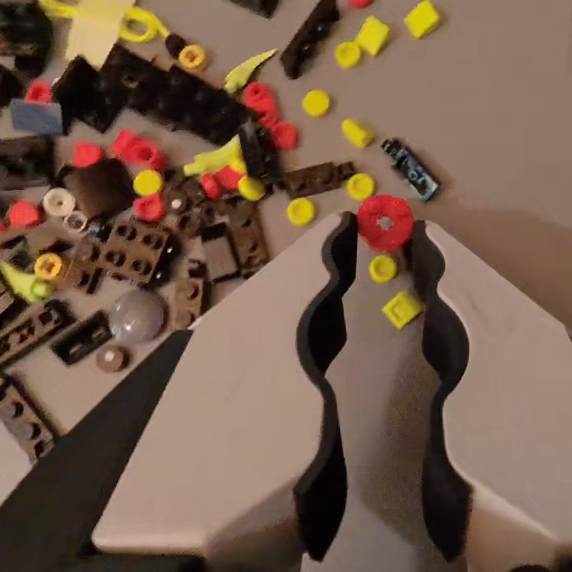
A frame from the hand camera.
> Would the yellow studs at column 383, row 268 be more than 40 cm from the camera in this shot?
No.
> If you measured from the camera, would the spot at pixel column 58, row 542 or the spot at pixel column 171, row 271 be closer?
The spot at pixel column 58, row 542.
> Now determine: the spot at pixel column 10, row 561 or the spot at pixel column 255, row 227, which is farther from the camera?
The spot at pixel column 255, row 227.
> I want to know how far the spot at pixel column 510, row 203 is from the camera. (in cm) Roughly is fine.
Approx. 16 cm.
> From the yellow studs at column 383, row 268, how far is the spot at pixel column 10, row 561 in cm? Roughly is fine.
Approx. 12 cm.
